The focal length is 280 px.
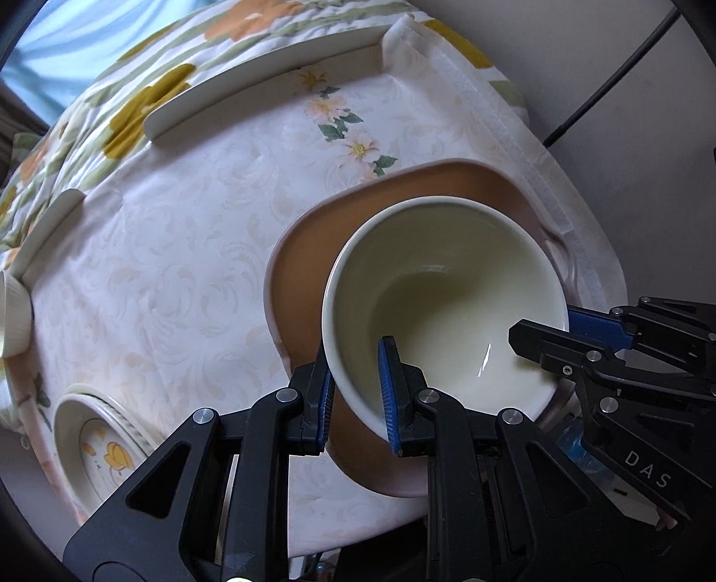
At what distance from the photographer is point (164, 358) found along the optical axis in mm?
150

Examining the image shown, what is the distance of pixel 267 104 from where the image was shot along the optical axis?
184mm

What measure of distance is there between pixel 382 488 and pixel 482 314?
0.10 m

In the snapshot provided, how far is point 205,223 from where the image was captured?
169 mm

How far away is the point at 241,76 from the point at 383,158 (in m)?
0.15

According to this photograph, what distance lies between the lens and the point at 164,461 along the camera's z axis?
44 mm

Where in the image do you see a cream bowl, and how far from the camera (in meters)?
(448, 309), 0.135 meters

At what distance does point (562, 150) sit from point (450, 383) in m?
0.72

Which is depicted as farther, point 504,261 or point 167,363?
point 167,363

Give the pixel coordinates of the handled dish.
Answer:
(304,269)

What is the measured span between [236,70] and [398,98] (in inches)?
5.51

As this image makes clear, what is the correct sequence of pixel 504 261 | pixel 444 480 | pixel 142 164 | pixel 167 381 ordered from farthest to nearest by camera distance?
pixel 142 164 > pixel 167 381 > pixel 504 261 > pixel 444 480

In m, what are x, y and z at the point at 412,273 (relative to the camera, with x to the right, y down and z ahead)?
(0.026, -0.001, 0.133)

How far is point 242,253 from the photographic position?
0.544 feet

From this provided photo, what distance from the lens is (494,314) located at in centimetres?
12.6

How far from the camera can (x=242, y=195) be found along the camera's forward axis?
0.566ft

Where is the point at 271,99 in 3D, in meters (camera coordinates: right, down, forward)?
(-0.070, -0.144, 0.185)

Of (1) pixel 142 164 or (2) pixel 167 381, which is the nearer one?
(2) pixel 167 381

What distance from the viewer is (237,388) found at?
0.15 metres
